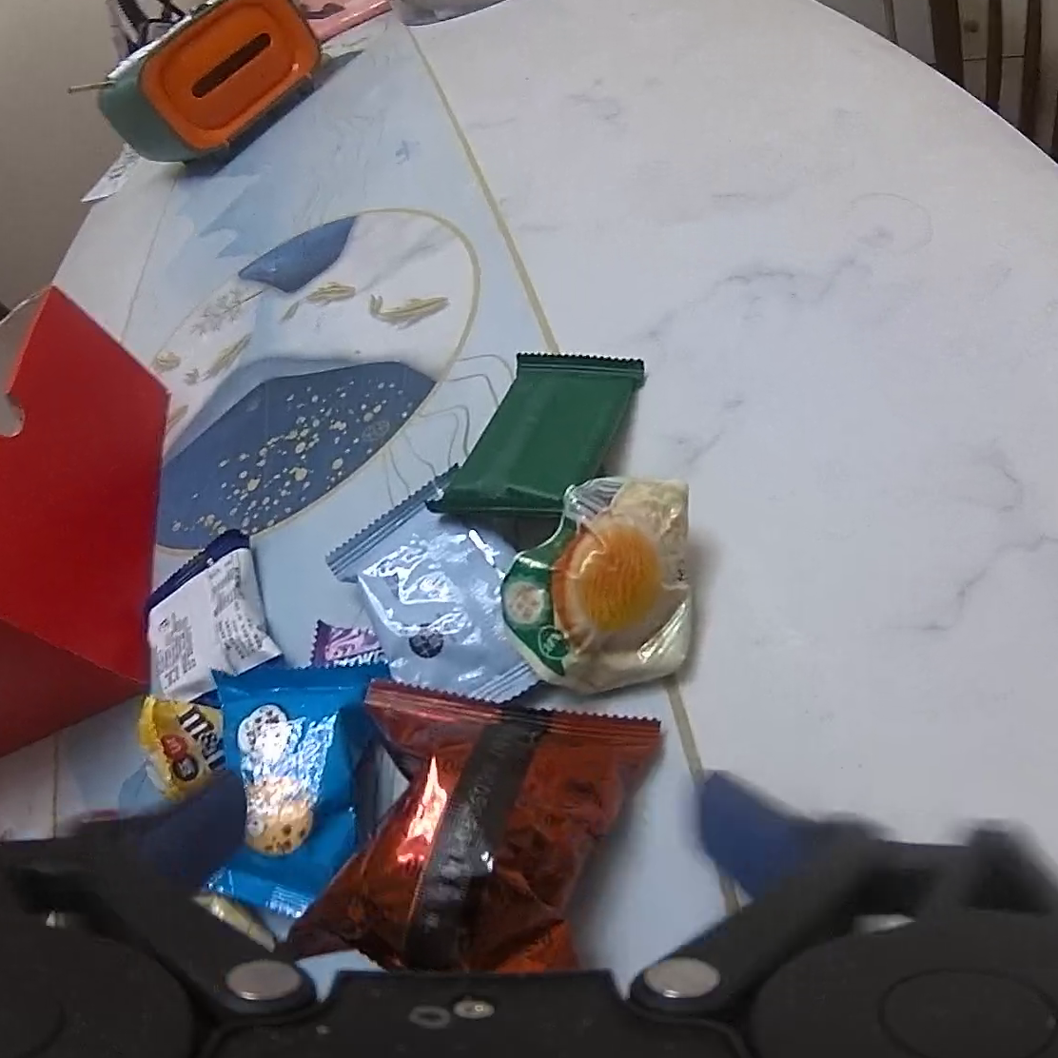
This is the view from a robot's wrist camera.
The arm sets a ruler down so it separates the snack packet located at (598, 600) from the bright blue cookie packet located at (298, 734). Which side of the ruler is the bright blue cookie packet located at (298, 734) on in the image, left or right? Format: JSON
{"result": "left"}
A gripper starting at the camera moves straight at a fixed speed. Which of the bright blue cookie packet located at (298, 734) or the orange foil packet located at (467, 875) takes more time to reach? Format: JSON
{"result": "the bright blue cookie packet"}
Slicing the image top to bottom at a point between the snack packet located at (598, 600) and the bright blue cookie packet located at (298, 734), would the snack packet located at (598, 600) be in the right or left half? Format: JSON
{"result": "right"}
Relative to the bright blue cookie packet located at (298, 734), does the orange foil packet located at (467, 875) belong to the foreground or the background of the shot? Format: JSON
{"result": "the foreground"}
